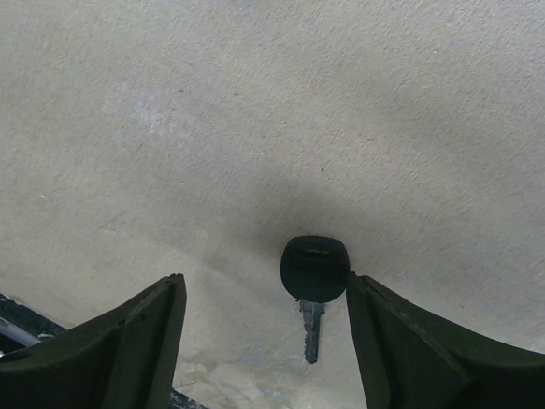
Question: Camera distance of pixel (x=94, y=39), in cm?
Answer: That's 14.0 cm.

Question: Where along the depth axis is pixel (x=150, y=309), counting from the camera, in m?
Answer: Roughly 0.105 m from the viewpoint.

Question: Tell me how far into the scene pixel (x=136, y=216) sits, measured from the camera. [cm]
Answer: Roughly 16.4 cm from the viewpoint.

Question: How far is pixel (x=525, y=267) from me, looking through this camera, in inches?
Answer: The camera is 5.8 in from pixel (x=525, y=267).

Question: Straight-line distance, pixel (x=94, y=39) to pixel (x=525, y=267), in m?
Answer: That's roughly 0.174 m.

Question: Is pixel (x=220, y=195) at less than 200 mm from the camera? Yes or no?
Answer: yes

